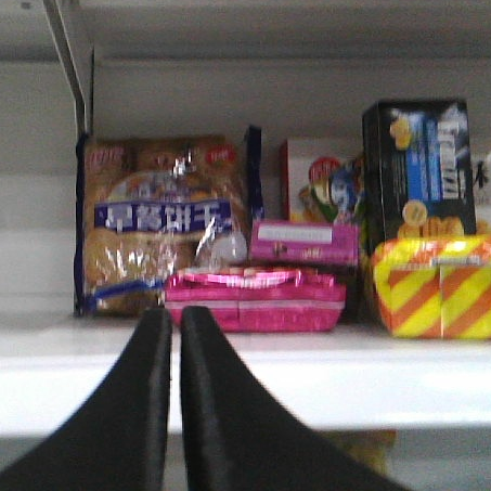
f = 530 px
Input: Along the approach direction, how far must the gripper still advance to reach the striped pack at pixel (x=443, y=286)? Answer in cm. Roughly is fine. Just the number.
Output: 18
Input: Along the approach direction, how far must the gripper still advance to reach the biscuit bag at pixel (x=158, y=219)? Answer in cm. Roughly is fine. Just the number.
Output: 40
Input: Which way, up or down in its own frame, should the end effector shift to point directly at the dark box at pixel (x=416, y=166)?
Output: down
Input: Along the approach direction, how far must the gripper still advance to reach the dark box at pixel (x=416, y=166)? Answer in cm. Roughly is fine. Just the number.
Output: 37
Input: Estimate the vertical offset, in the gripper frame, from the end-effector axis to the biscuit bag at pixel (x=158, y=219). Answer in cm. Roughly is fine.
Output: 12 down
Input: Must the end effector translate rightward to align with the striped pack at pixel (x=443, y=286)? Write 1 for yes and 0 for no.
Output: 1
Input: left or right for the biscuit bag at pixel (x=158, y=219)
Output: left
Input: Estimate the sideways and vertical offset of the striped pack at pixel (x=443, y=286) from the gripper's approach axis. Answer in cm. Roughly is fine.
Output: 16 right and 8 down
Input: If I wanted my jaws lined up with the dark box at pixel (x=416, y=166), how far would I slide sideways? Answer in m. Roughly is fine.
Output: 0.23 right
